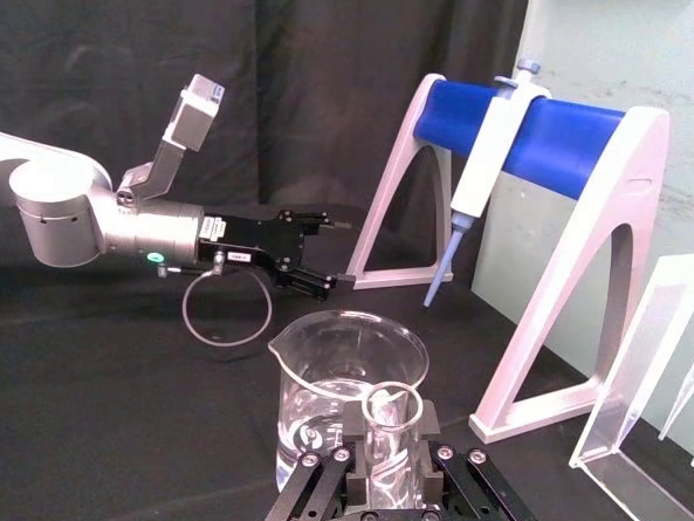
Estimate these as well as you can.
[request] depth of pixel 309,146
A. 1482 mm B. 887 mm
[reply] B
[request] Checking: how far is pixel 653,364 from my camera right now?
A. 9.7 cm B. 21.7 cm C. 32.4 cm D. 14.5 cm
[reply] C
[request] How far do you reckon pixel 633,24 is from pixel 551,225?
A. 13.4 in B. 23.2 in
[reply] A
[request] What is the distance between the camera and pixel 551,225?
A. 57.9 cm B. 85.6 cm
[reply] B
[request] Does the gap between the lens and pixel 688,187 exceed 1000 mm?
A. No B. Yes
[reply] A
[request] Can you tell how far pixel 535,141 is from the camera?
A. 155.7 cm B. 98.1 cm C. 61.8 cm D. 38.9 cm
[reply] D
